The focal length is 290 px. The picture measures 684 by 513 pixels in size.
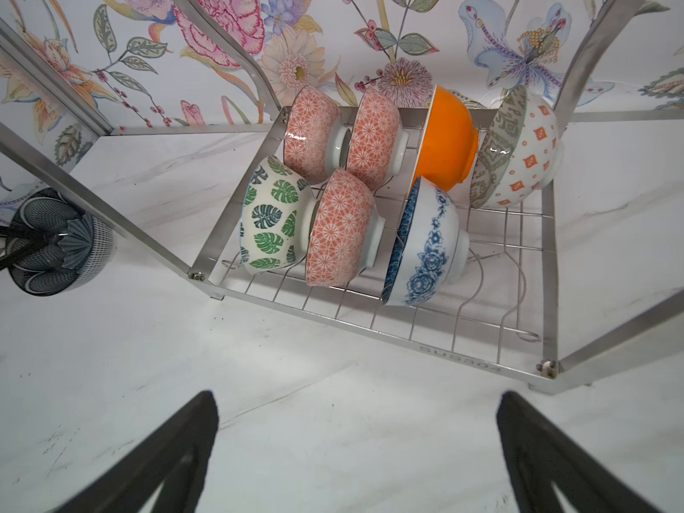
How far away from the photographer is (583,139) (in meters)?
0.37

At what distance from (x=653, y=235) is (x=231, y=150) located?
614mm

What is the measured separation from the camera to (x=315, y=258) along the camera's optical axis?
248 mm

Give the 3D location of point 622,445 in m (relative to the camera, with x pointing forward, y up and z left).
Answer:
(0.229, -0.144, -0.231)

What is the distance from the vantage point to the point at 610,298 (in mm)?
278

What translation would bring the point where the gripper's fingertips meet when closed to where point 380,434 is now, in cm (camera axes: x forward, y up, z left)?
(18.0, -11.0, -3.2)

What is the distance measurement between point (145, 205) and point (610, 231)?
2.235ft

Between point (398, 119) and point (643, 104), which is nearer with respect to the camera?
point (398, 119)

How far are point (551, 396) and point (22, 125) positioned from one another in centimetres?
97.1

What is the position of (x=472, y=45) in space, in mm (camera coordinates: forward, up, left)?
(391, 282, -187)

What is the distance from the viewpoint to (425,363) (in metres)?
0.29

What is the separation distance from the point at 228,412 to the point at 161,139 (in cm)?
54.1

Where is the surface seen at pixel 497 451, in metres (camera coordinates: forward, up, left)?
(0.249, -0.158, -0.136)

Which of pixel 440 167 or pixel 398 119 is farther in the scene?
pixel 398 119

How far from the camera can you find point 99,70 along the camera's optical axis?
0.58 metres

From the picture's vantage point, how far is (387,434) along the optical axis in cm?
27.5

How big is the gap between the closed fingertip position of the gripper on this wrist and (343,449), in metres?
0.22

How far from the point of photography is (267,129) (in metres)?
0.57

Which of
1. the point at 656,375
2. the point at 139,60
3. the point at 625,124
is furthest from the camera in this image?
the point at 139,60

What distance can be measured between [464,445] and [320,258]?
0.20 m

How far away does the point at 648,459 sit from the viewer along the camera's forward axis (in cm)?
22.2

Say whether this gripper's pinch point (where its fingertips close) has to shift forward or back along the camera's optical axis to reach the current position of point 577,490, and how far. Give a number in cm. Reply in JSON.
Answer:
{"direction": "back", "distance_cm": 3.4}

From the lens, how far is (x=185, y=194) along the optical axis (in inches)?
19.91

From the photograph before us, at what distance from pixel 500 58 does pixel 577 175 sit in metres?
0.19

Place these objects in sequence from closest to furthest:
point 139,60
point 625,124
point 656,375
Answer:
point 656,375 < point 625,124 < point 139,60

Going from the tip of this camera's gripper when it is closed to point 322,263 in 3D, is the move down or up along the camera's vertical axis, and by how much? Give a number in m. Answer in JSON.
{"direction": "up", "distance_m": 0.043}

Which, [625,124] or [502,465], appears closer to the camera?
[502,465]
